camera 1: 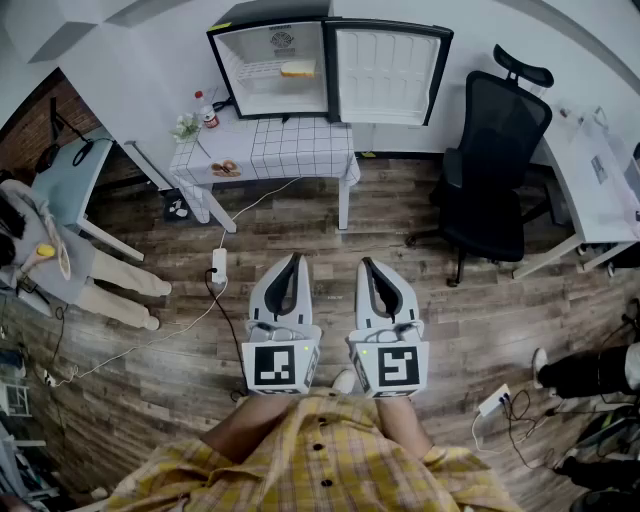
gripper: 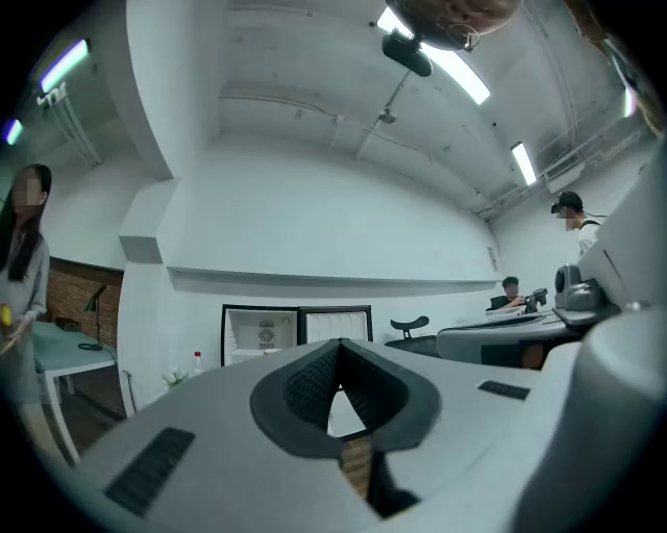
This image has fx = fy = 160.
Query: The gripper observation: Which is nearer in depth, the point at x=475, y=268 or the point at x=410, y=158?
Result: the point at x=410, y=158
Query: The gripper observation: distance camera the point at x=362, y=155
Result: about 176 cm
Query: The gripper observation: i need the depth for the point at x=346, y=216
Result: about 139 cm
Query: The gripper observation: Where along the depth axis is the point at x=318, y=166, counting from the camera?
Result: about 148 cm
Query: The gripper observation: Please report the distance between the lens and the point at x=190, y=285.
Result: about 92 cm
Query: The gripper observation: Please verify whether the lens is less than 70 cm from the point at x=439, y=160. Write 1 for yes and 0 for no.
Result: 0
